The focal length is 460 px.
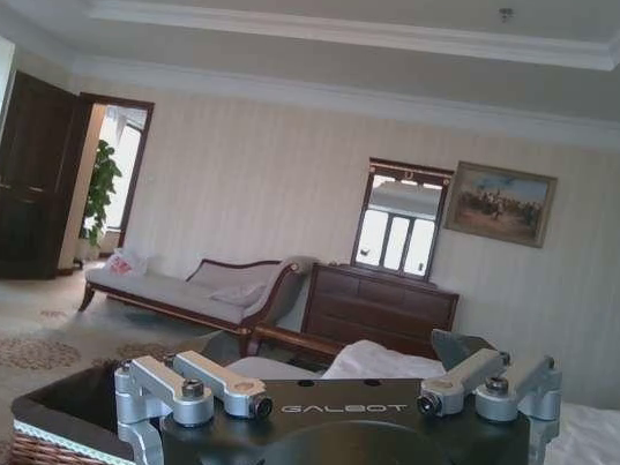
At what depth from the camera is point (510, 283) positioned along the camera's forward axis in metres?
3.828

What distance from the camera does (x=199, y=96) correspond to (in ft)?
14.598

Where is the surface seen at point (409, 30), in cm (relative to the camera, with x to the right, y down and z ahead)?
(67.7, -138.6, 312.5)

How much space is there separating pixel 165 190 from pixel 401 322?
2568 mm

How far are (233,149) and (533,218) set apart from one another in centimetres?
275.3

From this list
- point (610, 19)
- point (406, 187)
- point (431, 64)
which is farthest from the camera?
point (406, 187)

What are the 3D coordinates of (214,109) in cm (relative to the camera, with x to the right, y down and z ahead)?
(-93.7, -120.3, 442.1)

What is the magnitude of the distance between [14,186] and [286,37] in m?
2.847

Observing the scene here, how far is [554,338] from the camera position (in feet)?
12.223

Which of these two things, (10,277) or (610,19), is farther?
(10,277)

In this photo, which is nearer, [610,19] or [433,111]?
[610,19]

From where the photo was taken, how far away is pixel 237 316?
140.30 inches

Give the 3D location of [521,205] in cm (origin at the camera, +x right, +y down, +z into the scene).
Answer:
(177.8, -22.5, 385.2)

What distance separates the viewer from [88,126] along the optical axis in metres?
4.700

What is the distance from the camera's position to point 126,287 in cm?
373.6

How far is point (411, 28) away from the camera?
312.1cm

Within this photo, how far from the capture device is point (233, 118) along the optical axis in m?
4.384

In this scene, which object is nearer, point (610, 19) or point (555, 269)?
point (610, 19)

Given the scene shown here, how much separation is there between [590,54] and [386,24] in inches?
52.18

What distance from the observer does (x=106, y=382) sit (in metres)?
1.048

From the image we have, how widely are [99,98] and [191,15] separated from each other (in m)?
1.774

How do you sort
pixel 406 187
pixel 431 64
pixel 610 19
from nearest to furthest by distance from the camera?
pixel 610 19 → pixel 431 64 → pixel 406 187

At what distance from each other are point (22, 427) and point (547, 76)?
350.7 centimetres
